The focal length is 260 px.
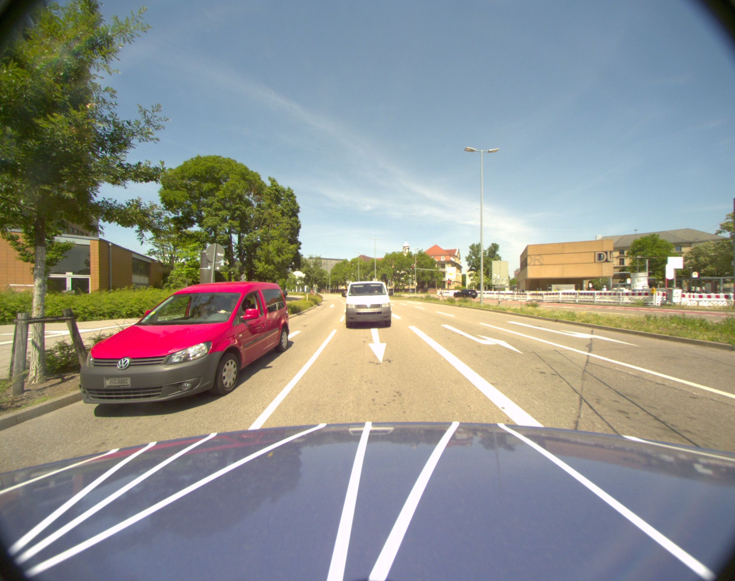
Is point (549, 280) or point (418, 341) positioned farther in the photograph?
point (549, 280)

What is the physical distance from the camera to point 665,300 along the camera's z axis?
700 inches

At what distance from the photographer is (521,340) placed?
799cm

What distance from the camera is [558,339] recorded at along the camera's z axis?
8021 mm

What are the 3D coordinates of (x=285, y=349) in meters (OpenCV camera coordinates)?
(-2.21, 1.48, 6.87)

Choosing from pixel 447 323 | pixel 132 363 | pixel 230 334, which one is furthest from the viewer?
pixel 447 323

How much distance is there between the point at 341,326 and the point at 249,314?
610 centimetres

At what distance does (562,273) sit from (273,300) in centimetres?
3989

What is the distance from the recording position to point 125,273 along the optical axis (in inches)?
872

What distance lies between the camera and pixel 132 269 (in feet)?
77.5

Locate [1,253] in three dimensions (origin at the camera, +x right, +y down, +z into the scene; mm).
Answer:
(-22044, -2406, 15485)

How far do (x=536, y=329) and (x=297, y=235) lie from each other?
32.5 m

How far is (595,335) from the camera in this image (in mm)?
8555

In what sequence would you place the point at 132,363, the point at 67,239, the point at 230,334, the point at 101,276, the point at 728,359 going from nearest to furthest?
the point at 132,363, the point at 230,334, the point at 67,239, the point at 728,359, the point at 101,276

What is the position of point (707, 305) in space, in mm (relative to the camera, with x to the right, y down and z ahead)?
(25525, 932, 19458)

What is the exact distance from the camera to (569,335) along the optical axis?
855cm

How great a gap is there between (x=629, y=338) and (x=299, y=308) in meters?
17.2

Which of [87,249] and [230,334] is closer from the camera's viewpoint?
[230,334]

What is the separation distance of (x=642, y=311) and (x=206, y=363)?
961 inches

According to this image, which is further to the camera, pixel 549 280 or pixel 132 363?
pixel 549 280

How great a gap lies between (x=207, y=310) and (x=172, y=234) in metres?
2.43

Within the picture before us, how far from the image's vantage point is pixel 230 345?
4139 millimetres

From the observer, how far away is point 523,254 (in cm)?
4288
